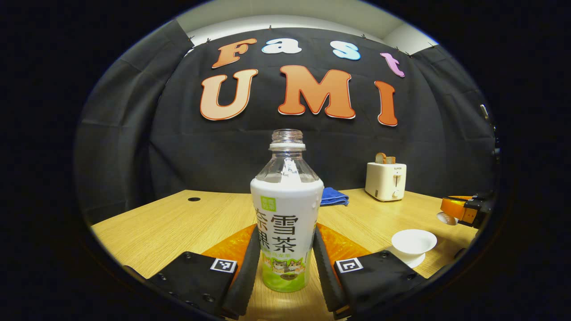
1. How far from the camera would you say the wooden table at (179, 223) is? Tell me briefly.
In camera coordinates, the wooden table at (179, 223) has a depth of 31.1 centimetres.
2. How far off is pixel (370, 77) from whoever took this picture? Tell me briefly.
The camera is separated from pixel (370, 77) by 63.4 centimetres.
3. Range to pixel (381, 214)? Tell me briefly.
The distance from the camera to pixel (381, 214) is 37.1 centimetres.
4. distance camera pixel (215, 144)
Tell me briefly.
The z-distance from the camera to pixel (215, 144) is 70.9 centimetres.
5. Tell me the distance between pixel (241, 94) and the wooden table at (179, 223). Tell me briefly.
Between pixel (241, 94) and the wooden table at (179, 223), the distance is 74.4 centimetres.
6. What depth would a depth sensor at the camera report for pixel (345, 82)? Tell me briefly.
Pixel (345, 82) lies at roughly 64.1 centimetres from the camera.
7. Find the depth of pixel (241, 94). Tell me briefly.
Pixel (241, 94) sits 67.7 centimetres from the camera.
